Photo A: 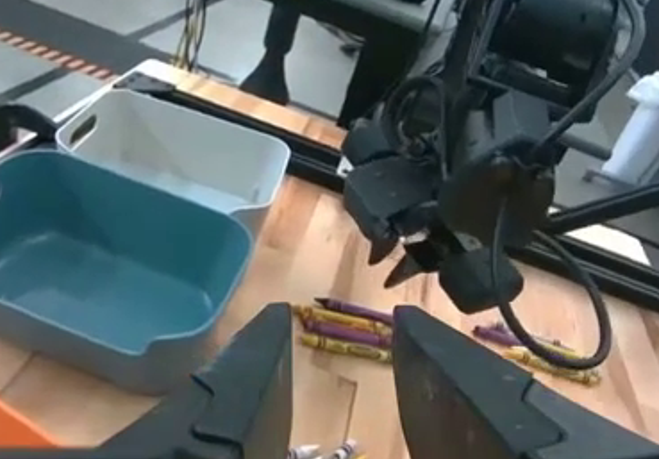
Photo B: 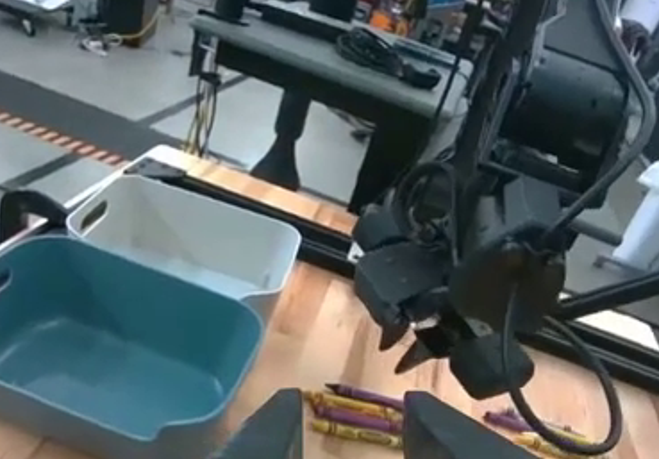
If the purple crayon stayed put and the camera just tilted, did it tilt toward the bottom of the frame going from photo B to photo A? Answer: yes
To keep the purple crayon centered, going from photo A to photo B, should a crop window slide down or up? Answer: down
